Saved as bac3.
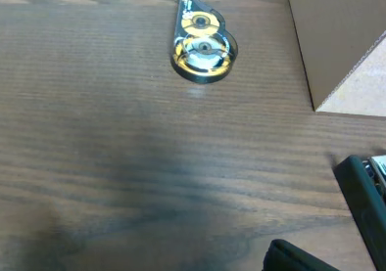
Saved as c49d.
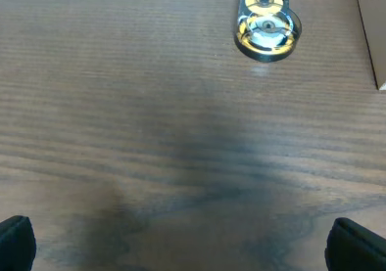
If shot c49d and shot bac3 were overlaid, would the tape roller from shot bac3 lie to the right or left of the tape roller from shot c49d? Left.
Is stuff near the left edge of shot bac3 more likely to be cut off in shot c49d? No.
